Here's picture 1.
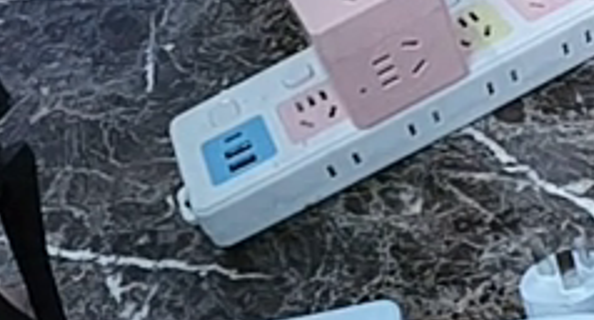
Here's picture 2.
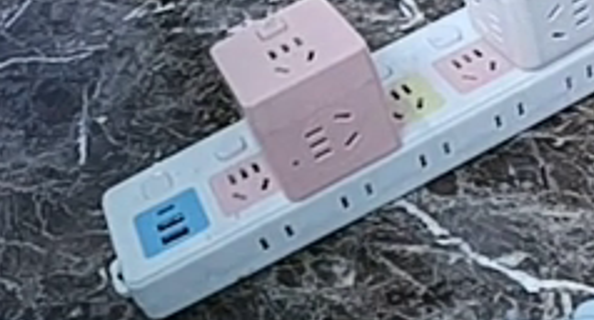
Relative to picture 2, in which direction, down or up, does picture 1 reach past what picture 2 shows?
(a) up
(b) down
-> (b) down
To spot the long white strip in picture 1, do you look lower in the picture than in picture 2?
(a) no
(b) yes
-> (a) no
